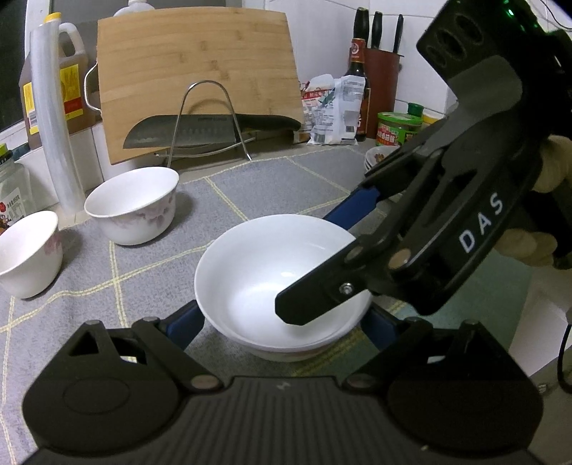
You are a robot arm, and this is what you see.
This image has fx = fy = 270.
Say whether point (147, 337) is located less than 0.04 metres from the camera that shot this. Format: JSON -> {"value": false}
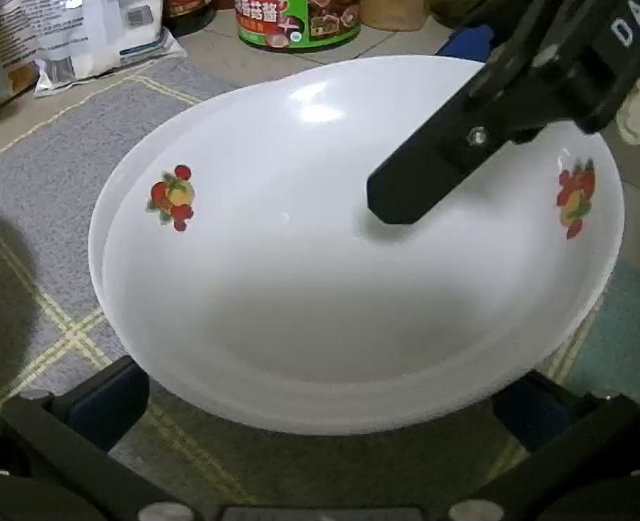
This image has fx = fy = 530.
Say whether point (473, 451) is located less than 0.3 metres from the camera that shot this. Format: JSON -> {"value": true}
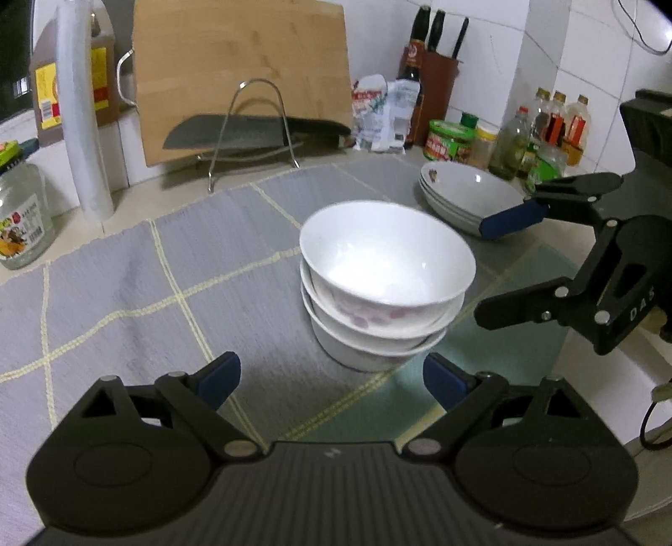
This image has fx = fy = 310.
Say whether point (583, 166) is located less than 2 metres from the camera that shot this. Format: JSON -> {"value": true}
